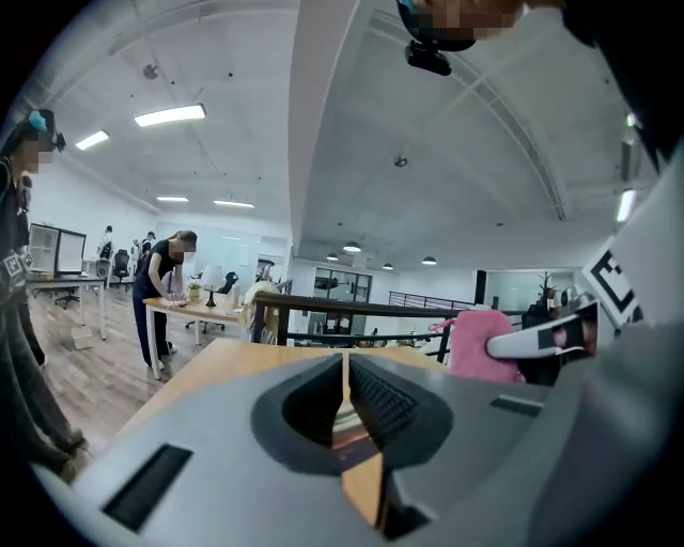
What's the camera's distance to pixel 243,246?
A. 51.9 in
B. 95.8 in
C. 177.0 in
C

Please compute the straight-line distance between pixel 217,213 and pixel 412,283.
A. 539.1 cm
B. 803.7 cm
B

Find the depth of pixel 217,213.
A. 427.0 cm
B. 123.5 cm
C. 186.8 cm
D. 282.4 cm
A

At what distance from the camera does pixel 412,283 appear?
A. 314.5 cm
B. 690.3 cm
B

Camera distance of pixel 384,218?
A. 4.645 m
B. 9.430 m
A

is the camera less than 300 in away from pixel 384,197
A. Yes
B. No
A

